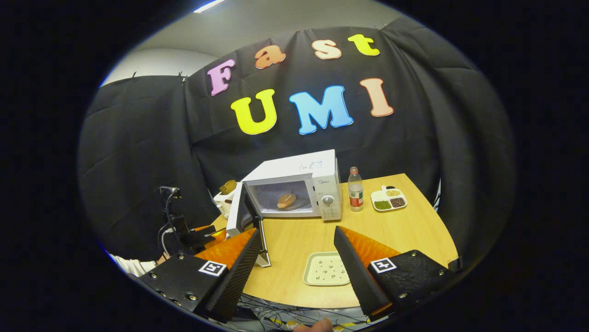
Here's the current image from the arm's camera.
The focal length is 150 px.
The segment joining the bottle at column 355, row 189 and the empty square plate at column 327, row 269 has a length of 0.345 meters.
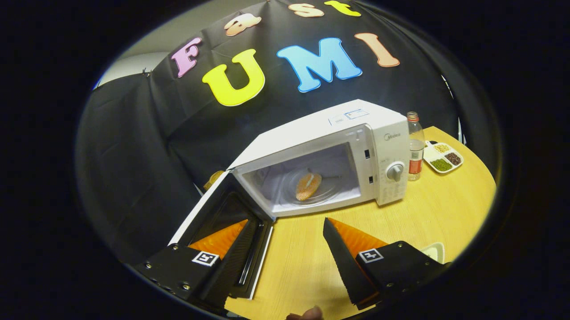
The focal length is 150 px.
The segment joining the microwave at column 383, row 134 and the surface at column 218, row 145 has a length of 0.775 meters.
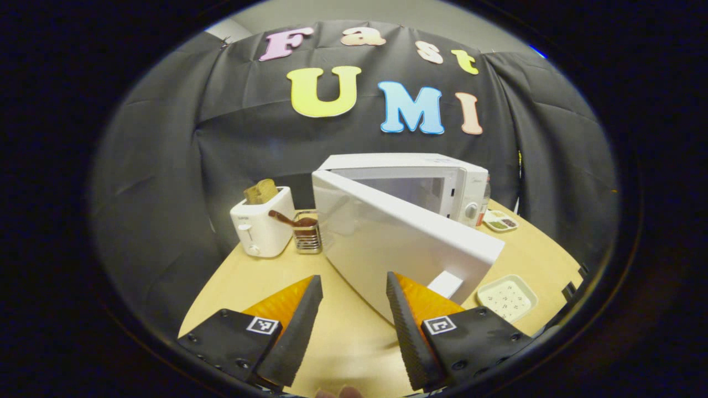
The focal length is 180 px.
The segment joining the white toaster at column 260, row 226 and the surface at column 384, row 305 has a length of 0.369 meters.
